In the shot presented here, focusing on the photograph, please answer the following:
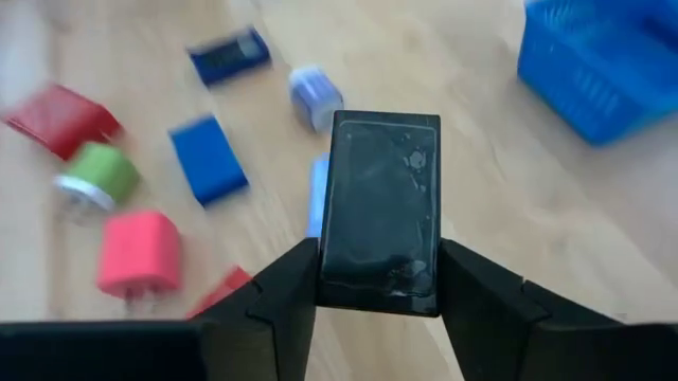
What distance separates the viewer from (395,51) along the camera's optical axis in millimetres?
303

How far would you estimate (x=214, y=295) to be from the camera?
0.173 m

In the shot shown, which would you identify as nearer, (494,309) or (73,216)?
(494,309)

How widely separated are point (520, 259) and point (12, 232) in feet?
1.066

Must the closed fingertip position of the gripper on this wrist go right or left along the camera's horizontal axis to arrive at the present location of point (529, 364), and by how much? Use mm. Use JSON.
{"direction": "right", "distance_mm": 22}

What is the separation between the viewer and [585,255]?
0.205 metres

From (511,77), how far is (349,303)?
268 mm

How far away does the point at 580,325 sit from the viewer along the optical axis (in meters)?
0.055

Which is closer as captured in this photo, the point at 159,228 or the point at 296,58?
the point at 159,228

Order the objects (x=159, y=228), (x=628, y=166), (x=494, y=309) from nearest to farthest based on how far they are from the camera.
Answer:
(x=494, y=309), (x=159, y=228), (x=628, y=166)

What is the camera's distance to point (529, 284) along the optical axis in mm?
72

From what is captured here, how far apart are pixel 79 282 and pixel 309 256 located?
19.3 cm

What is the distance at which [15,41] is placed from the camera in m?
0.326

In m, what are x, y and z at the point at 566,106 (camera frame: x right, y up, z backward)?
(0.162, 0.061, -0.243)

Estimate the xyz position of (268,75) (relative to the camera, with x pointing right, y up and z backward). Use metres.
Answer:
(-0.062, 0.099, -0.292)

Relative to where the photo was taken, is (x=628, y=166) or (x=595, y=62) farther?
(x=628, y=166)

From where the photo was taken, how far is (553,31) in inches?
8.78

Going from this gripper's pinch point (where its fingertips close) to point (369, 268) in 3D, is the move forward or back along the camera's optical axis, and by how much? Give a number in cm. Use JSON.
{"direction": "back", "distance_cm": 1.8}

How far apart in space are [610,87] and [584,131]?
0.139ft

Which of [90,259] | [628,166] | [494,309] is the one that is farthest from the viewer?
[628,166]

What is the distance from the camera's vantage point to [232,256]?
211 mm

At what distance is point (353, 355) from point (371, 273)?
0.365 ft

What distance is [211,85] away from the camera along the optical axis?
0.285 metres

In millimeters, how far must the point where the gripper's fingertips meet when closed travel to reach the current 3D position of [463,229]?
126

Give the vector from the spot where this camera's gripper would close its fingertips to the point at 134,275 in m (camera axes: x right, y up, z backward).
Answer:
(-0.116, -0.025, -0.065)

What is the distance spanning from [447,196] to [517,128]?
84mm

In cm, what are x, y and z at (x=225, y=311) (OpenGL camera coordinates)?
(-2.1, -2.1, -6.1)
